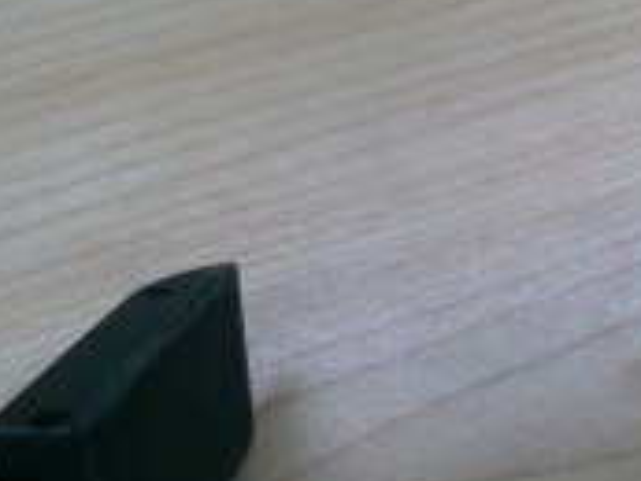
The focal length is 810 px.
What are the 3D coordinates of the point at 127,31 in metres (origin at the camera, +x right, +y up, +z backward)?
(-0.032, 0.036, -0.147)

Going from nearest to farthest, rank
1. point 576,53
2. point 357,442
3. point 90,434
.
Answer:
1. point 90,434
2. point 357,442
3. point 576,53

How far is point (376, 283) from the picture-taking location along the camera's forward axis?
115 millimetres

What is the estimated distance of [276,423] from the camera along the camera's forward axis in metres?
0.11

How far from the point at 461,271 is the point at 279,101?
1.69 inches

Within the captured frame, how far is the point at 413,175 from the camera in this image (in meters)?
0.12

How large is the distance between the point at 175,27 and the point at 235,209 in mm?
40

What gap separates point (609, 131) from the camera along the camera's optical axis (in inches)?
4.80

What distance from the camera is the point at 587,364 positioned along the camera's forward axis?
10.4 cm

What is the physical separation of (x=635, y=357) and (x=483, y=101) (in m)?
0.05

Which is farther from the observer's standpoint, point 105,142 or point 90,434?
point 105,142

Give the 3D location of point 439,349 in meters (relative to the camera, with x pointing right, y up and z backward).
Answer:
(0.016, -0.015, -0.108)

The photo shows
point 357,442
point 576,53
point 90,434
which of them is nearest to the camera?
point 90,434

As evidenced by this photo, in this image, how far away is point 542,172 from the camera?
0.12 m

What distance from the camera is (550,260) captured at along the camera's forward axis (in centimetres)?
11.2

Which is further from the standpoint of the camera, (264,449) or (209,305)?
(264,449)

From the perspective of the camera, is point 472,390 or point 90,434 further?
point 472,390

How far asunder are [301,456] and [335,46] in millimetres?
70

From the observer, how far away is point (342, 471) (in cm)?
10.2

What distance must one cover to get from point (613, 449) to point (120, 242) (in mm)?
76

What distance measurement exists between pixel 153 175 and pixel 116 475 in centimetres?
7.0

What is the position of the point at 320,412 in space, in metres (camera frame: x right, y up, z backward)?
(0.000, -0.023, -0.107)

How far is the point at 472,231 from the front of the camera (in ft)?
0.38
